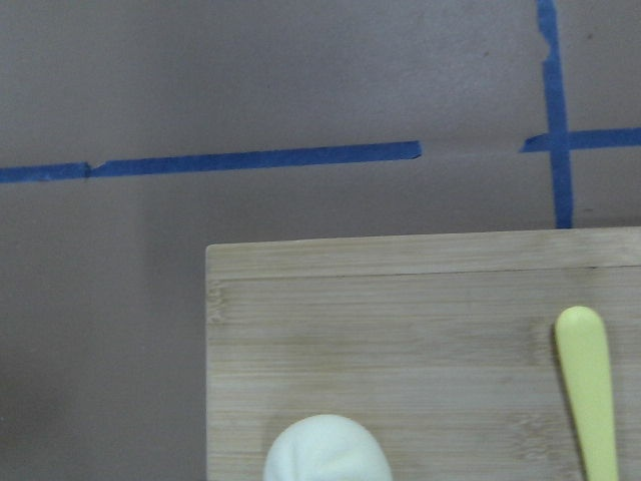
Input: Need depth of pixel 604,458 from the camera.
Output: 8.2 in
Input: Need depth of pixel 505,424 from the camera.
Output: 8.7 in
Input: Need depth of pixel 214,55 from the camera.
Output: 10.8 in
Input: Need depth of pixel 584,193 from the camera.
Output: 9.6 in
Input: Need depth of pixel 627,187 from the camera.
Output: 9.5 in
